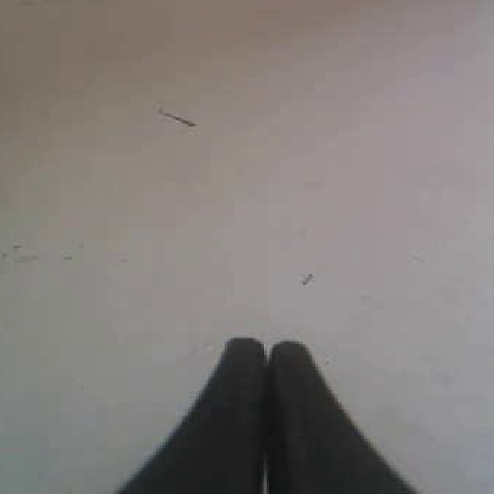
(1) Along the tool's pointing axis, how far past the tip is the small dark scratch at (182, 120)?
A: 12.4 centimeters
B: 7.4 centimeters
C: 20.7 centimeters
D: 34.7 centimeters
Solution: D: 34.7 centimeters
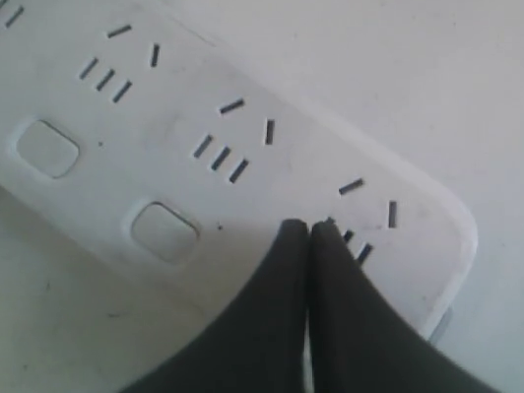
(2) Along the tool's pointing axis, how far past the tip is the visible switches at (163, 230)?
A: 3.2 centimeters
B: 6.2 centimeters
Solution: A: 3.2 centimeters
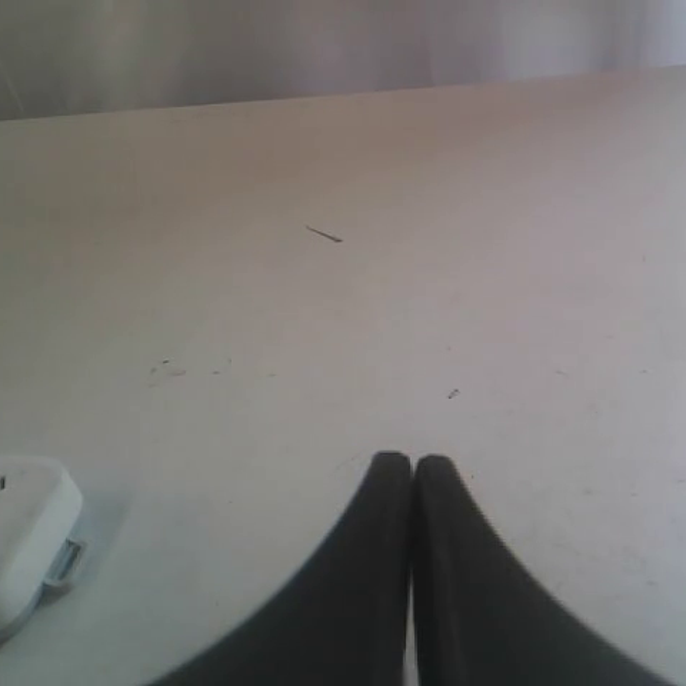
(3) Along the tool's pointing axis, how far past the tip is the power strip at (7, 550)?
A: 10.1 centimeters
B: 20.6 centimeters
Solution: A: 10.1 centimeters
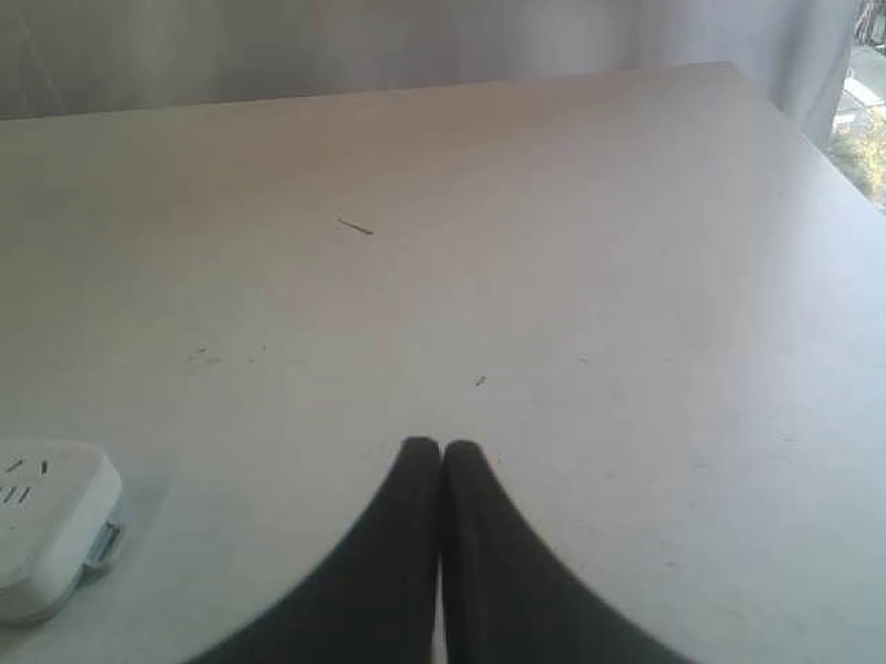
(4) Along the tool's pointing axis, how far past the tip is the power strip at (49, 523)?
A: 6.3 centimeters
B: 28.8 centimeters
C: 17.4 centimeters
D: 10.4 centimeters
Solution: D: 10.4 centimeters
